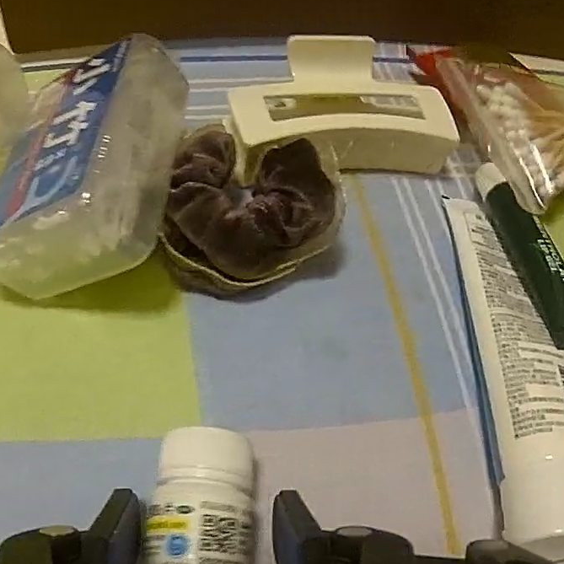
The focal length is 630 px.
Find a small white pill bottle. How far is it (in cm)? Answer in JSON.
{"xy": [201, 486], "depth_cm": 14.9}
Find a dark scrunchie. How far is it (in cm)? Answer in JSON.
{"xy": [256, 208], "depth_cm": 19.3}
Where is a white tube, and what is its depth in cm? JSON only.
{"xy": [528, 359], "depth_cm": 18.4}
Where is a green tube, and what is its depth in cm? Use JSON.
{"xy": [543, 260], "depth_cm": 20.1}
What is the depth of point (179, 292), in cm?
21.1
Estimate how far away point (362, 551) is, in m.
0.096
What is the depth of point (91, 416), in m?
0.192
